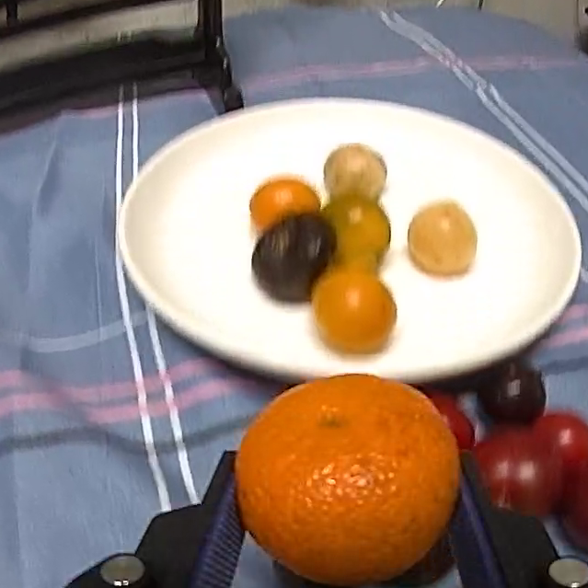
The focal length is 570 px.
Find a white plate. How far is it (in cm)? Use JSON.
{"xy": [188, 236], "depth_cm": 31.2}
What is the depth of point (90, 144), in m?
0.401
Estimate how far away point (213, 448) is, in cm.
22.9
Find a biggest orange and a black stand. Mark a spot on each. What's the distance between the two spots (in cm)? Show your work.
Biggest orange: pixel (346, 468), depth ≈ 9.5 cm
Black stand: pixel (152, 62), depth ≈ 43.2 cm
Gap across the image ≈ 29.8 cm
Depth gap = 43.2 − 9.5 = 33.7 cm
Total distance = √(gap across the image² + depth gap²) = √(29.8² + 33.7²) = 45.0 cm
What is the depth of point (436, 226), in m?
0.289
